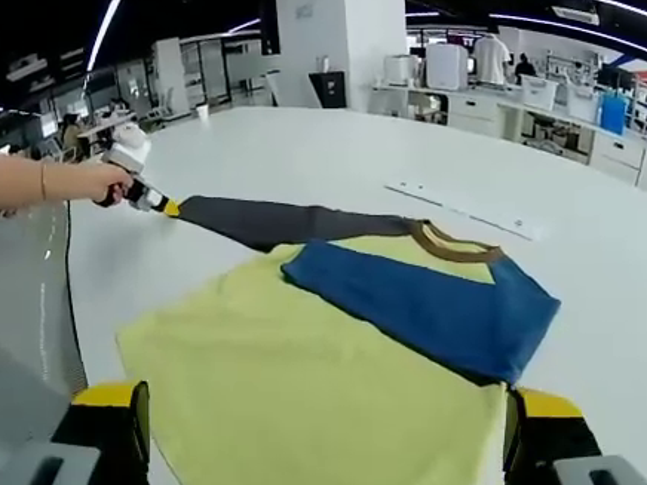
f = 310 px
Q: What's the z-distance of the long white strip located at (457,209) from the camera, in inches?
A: 19.7 inches
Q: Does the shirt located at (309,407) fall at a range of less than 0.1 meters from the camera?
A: no
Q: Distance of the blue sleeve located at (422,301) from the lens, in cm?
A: 32.1 centimeters
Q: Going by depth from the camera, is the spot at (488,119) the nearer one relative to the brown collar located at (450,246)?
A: no
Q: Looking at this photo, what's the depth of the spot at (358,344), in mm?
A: 287 millimeters
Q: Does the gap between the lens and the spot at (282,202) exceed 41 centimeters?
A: yes
